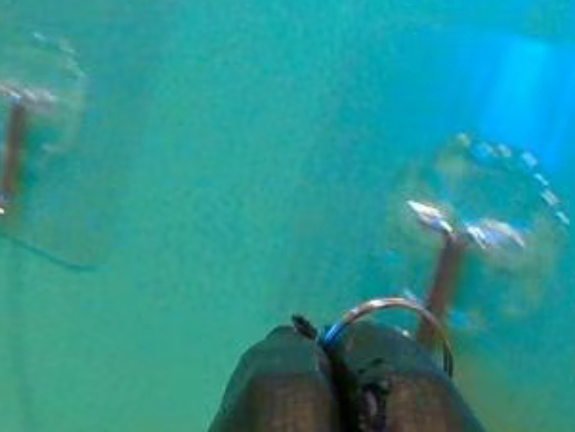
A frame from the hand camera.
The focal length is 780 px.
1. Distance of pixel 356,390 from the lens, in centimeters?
approximately 7.7 centimeters
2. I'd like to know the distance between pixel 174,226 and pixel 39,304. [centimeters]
approximately 4.0 centimeters
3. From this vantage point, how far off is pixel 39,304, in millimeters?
approximately 177 millimeters
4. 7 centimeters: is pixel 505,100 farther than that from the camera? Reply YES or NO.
YES
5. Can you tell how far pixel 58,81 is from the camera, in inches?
approximately 6.9 inches
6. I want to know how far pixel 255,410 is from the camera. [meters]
approximately 0.072 meters
